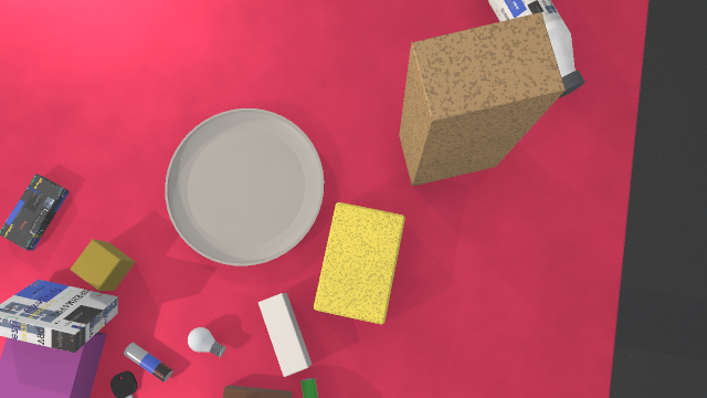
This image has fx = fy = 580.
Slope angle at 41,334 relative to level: 27°
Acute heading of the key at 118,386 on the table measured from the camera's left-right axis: 62°
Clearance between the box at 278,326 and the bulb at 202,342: 5 centimeters
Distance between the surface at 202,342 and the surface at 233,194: 15 centimeters
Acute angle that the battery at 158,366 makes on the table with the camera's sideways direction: 32°
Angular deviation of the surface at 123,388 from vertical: 90°
